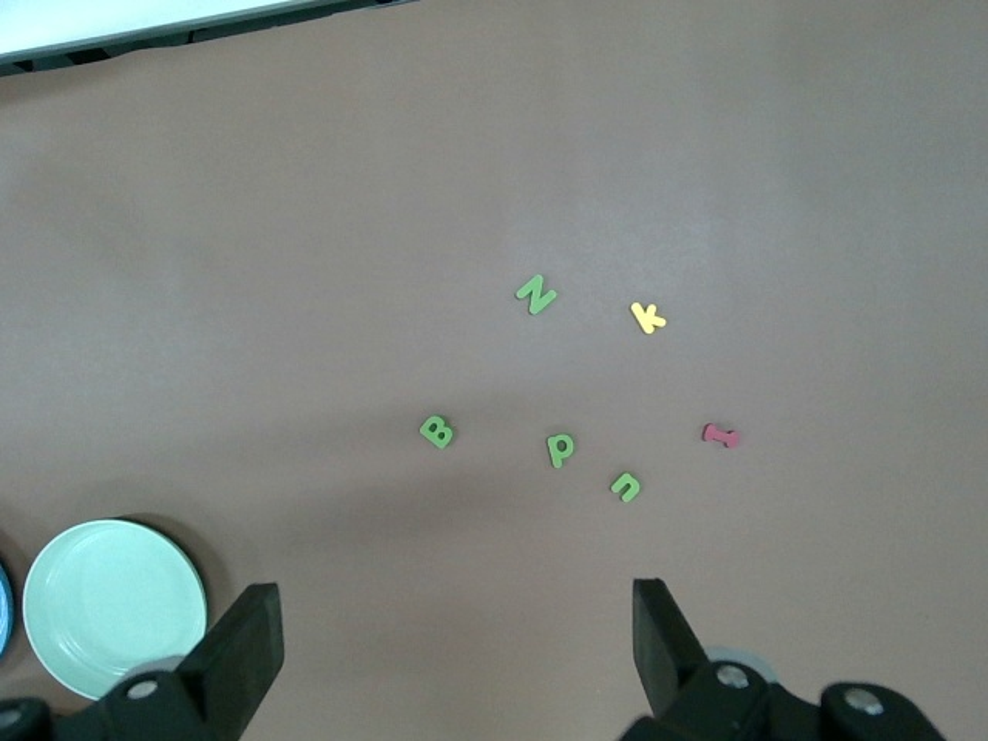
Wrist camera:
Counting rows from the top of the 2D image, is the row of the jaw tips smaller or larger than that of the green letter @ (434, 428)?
The row number is larger for the jaw tips.
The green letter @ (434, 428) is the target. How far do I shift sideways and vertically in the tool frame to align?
Go 1.9 inches left and 1.9 inches down.
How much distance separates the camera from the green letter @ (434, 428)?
Around 23.9 inches.
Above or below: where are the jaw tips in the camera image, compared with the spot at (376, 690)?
The jaw tips appear above the spot at (376, 690) in the camera image.
